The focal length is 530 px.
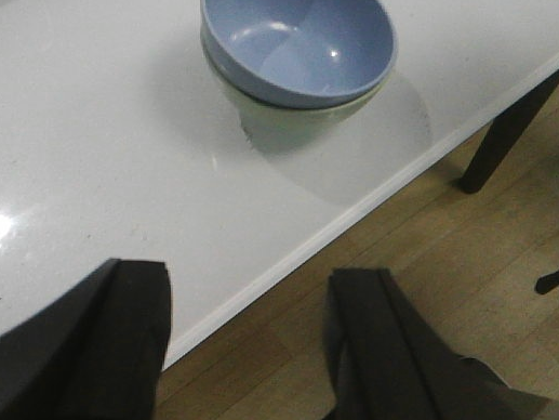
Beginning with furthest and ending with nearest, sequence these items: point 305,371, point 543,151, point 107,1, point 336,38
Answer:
point 543,151, point 305,371, point 107,1, point 336,38

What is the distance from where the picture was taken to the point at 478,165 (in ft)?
3.958

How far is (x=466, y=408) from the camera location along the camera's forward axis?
0.076 m

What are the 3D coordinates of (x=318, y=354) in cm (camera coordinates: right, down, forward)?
(7.6, 28.6, 107.9)

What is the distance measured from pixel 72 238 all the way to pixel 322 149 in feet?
0.589

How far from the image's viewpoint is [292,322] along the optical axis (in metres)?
1.102

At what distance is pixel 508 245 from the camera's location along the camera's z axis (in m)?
1.237

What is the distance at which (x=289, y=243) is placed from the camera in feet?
1.138

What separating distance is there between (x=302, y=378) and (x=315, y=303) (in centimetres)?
15.0

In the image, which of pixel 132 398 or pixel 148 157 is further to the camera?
pixel 148 157

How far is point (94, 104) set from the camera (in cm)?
38.1

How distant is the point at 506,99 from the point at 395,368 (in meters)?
0.382

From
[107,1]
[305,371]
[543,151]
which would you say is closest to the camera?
[107,1]

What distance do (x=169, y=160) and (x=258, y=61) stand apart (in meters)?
0.098

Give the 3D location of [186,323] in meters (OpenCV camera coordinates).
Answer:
(-0.056, 0.068, 0.320)

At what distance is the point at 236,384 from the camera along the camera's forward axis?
1.042 meters

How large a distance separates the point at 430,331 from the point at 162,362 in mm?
51

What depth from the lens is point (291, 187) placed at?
365 millimetres

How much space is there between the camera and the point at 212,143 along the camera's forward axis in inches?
14.77

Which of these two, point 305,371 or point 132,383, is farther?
point 305,371

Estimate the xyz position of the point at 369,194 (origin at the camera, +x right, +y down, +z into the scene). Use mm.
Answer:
(62, -11, 369)

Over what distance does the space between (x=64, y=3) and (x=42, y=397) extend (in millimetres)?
424

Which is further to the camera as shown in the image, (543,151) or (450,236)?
(543,151)
